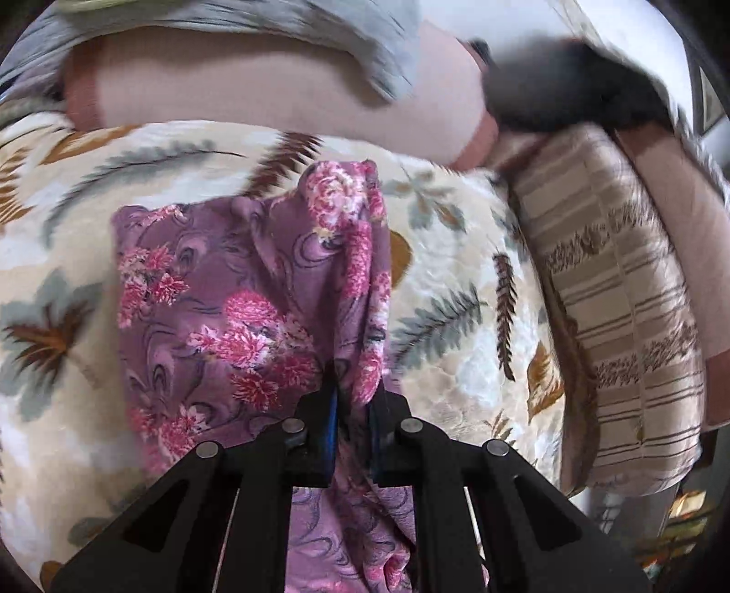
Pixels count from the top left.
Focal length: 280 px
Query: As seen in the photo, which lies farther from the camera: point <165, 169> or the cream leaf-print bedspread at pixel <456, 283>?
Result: the cream leaf-print bedspread at pixel <456, 283>
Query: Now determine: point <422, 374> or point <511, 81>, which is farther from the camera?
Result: point <511, 81>
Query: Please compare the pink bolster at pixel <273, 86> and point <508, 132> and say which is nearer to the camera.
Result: the pink bolster at pixel <273, 86>
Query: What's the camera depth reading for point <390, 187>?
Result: 37.2 centimetres
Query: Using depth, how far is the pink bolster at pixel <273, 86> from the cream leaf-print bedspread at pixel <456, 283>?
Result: 35.9 centimetres
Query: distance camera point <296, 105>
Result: 31.7 centimetres
